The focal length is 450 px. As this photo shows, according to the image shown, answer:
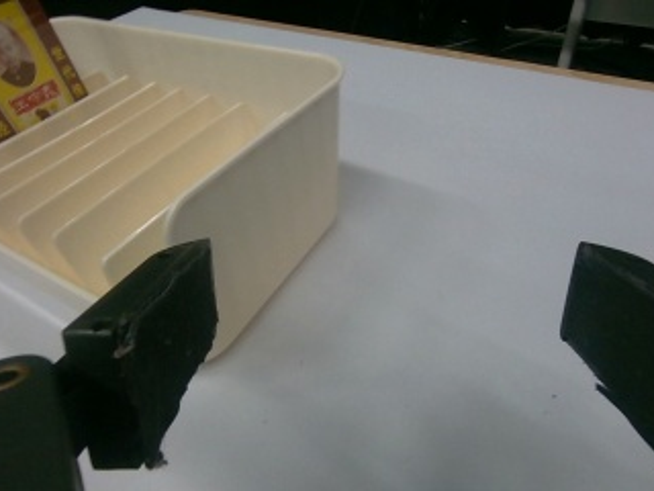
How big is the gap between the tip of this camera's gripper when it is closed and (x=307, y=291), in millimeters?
126

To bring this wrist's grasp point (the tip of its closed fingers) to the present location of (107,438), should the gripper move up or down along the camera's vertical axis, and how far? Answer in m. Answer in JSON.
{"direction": "down", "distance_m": 0.022}

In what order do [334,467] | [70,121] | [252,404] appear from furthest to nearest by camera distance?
1. [70,121]
2. [252,404]
3. [334,467]

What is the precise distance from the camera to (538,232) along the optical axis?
247mm

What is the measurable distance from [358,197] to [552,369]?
0.491ft

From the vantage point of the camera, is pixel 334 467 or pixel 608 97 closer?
pixel 334 467

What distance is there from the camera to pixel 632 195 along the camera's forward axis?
26.0 cm

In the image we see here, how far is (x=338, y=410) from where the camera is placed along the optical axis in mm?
187

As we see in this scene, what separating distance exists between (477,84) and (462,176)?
0.438 feet

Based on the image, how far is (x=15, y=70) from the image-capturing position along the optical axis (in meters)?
0.24

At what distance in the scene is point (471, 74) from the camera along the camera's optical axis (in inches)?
15.30

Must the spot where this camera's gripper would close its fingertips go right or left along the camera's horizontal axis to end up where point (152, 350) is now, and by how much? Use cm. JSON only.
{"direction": "left", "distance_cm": 4.0}

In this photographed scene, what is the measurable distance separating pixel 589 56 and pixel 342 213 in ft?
6.38

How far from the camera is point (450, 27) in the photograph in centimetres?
197.8

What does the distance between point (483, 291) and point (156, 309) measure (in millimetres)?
186

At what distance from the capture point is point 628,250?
23.1 cm

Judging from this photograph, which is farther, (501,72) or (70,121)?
(501,72)

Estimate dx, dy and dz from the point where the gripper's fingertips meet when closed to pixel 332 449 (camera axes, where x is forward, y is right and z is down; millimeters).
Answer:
(64, -11, 75)

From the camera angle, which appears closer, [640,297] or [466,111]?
[640,297]

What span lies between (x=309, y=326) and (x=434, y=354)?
0.06 metres

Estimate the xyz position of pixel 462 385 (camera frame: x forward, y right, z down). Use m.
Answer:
(0.189, 0.058, 0.060)

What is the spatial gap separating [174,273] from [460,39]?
2.19m

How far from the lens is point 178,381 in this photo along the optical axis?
77 millimetres

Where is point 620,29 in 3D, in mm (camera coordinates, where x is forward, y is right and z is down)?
(1518, 1037, -763)

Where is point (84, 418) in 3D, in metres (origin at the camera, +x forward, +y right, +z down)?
(0.066, -0.035, 0.025)

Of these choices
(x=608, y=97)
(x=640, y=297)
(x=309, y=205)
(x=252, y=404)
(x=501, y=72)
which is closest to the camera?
(x=640, y=297)

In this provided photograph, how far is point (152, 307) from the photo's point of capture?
6.9 cm
